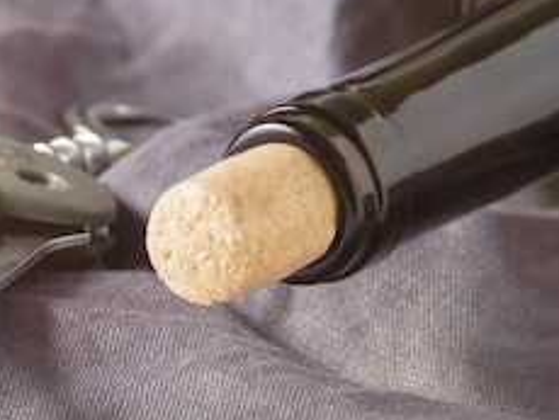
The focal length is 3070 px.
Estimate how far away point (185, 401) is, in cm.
49.3
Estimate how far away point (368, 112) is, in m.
0.48
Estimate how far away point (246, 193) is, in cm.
45.9
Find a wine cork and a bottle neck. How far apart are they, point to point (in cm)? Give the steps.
Wine cork: pixel (241, 224), depth ≈ 45.8 cm
Bottle neck: pixel (441, 125), depth ≈ 49.2 cm
Difference across the image ≈ 3.7 cm
Depth difference = 49.2 - 45.8 = 3.4 cm
Straight-line distance = √(difference across the image² + depth difference²) = √(3.7² + 3.4²) = 5.0 cm
